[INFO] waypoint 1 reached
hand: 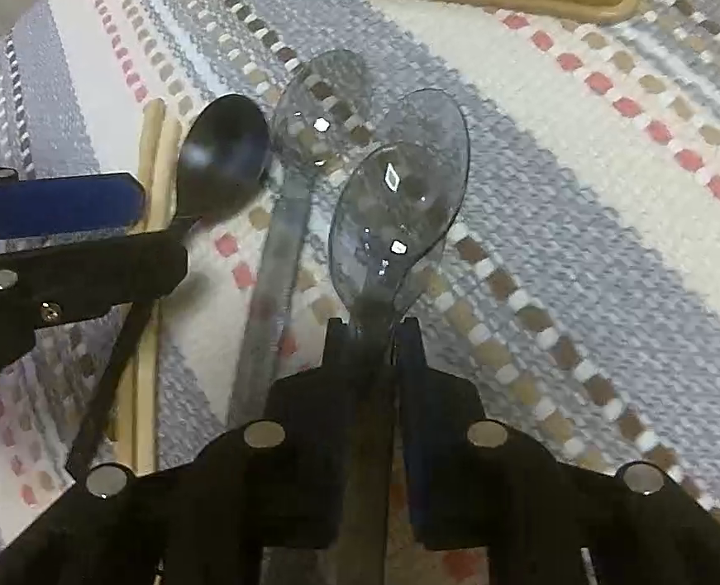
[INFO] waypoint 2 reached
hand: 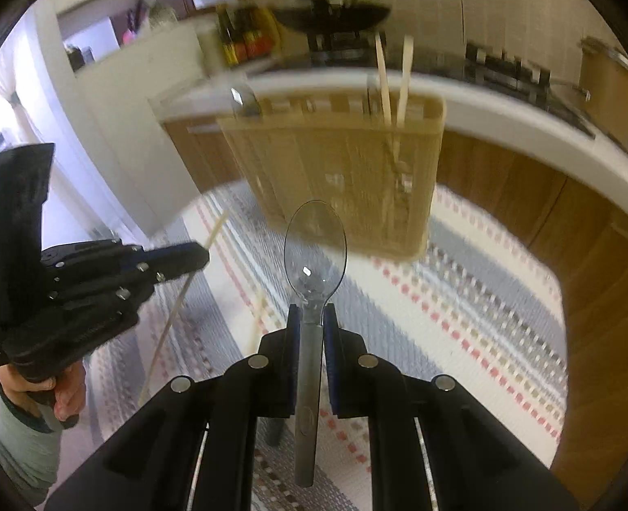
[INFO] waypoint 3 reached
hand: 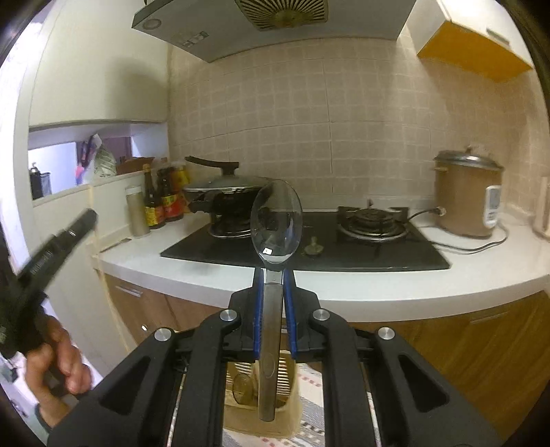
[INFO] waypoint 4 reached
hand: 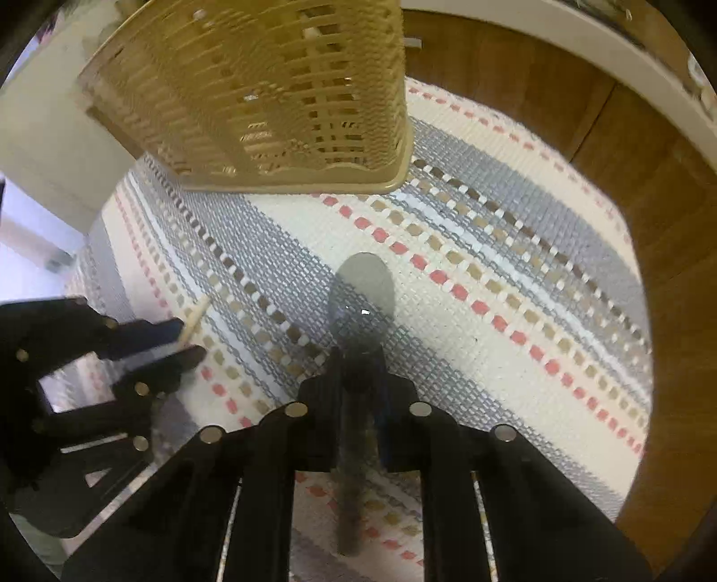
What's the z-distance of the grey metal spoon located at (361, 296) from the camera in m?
Roughly 0.139 m
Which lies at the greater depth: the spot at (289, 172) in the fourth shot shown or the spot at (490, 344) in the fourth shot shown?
The spot at (289, 172) in the fourth shot shown
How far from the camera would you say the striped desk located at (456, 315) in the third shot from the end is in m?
Roughly 0.193 m
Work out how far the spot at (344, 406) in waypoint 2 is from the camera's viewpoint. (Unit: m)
Roughly 0.066 m
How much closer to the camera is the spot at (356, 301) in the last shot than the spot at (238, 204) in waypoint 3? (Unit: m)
0.440 m
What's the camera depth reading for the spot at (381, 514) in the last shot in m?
Roughly 0.105 m
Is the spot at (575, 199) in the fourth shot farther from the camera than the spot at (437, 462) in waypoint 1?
Yep
